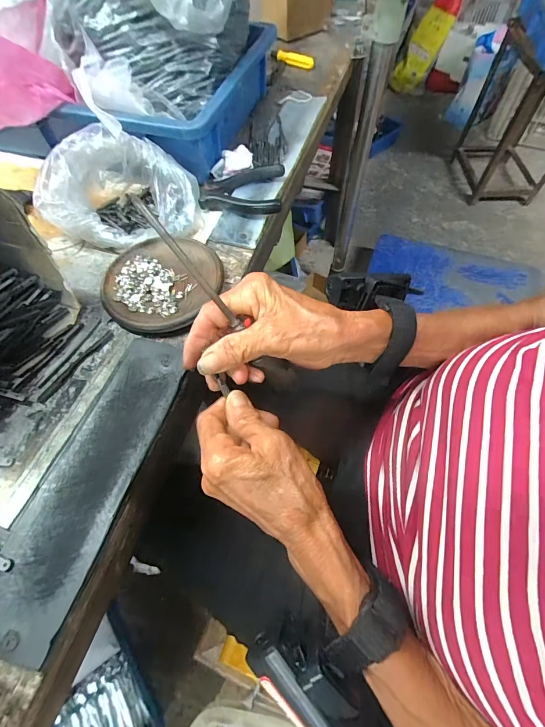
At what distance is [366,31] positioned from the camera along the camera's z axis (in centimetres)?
59.7

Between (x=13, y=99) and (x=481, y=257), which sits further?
(x=481, y=257)

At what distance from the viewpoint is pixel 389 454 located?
0.288 m

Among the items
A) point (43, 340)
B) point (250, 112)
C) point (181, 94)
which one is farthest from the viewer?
point (250, 112)

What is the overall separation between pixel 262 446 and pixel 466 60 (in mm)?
2379

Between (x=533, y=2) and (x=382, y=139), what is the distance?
1.988 ft

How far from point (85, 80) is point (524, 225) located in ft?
4.961

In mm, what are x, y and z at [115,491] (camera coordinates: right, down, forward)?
(-105, 86, 233)

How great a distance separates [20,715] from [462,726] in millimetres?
234

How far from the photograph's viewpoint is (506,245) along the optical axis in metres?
1.249

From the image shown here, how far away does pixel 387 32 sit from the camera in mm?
587

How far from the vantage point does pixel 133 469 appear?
241mm

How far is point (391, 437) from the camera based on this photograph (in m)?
0.294

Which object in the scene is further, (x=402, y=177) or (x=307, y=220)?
(x=402, y=177)

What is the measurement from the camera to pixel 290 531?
0.664 ft

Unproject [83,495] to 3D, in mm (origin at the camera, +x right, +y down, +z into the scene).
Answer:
(-127, 88, 233)

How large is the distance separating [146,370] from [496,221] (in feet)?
4.979

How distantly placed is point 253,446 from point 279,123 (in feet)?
1.483

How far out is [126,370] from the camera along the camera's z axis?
0.929 feet

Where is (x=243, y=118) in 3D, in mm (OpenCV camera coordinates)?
(-40, -338, 479)

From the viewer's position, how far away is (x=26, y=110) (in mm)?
356

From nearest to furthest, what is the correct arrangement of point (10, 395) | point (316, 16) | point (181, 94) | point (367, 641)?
point (367, 641)
point (10, 395)
point (181, 94)
point (316, 16)

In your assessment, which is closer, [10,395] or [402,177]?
[10,395]
